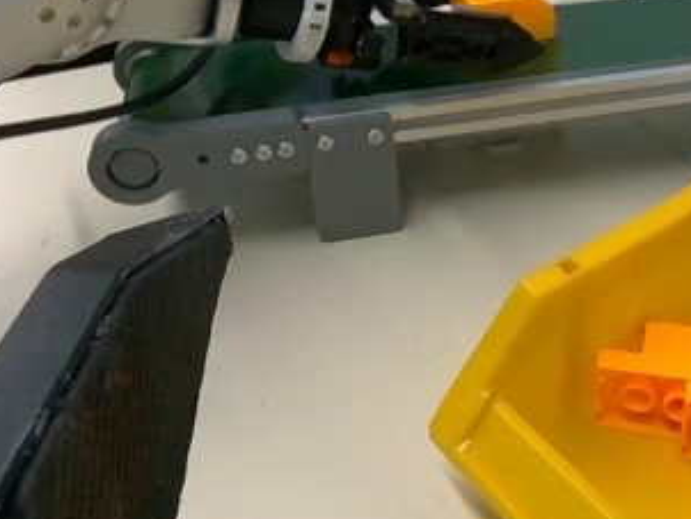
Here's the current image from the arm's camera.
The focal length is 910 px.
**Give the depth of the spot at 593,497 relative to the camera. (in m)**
Close to 0.269 m.

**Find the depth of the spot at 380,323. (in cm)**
Depth: 40.7 cm.

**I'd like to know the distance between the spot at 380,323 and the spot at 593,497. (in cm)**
Close to 15.5 cm.

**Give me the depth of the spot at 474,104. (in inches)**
Around 16.7 in.

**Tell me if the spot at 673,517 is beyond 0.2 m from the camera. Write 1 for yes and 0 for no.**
1

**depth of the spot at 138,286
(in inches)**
About 3.1 in from the camera.

